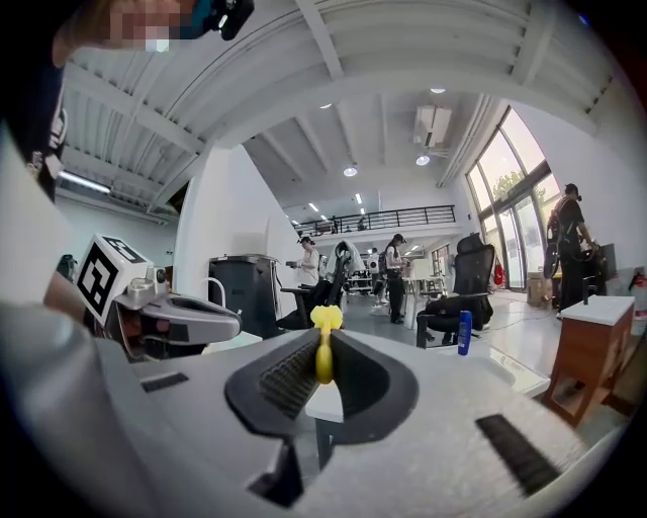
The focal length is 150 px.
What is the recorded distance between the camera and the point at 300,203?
7.201 meters

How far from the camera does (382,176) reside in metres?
6.196

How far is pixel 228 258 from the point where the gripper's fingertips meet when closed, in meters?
1.460

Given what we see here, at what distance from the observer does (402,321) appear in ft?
7.854

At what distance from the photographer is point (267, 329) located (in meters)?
1.303

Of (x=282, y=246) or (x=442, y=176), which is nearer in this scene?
(x=282, y=246)

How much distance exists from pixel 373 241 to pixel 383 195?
2.125 metres

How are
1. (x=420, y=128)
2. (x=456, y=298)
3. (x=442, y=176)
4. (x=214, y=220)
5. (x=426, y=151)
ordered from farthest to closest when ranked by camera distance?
1. (x=442, y=176)
2. (x=426, y=151)
3. (x=420, y=128)
4. (x=214, y=220)
5. (x=456, y=298)

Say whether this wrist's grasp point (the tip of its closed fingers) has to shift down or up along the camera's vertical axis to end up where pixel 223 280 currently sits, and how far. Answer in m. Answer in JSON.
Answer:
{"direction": "down", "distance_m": 0.211}

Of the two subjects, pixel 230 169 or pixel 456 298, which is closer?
pixel 456 298

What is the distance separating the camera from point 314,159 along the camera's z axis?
5.841 meters

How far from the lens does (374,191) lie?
6.397 metres

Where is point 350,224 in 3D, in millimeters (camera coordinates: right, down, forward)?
(1055, -1290, 6718)

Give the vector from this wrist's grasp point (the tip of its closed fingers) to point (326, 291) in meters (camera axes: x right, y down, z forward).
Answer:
(-0.001, 0.293, 1.198)

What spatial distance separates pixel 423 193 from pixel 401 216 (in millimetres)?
1426

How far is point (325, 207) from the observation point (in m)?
7.102

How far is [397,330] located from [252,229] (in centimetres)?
325.1

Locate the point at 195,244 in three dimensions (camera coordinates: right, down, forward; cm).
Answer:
(-120.8, -7.6, 113.6)

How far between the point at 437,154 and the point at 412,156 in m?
1.236

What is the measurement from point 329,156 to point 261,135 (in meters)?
2.849

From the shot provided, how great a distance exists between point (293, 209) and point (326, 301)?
23.135 feet

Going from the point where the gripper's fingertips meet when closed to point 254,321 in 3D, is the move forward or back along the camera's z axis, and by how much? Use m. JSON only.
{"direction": "forward", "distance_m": 1.088}

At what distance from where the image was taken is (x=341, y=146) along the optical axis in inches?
209.88

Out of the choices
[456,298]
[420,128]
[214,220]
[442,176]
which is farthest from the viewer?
[442,176]

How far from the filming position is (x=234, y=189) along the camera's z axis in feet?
8.199

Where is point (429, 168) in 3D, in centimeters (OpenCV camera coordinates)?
(457.5, -377.0, 551.3)
